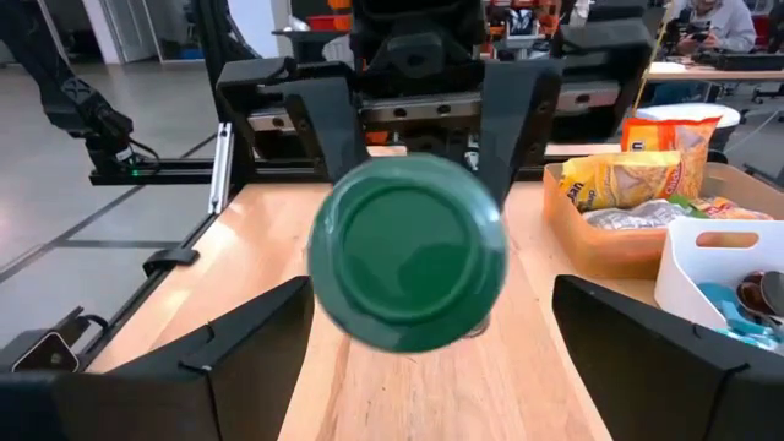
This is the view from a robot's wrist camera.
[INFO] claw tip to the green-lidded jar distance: 2.3 cm
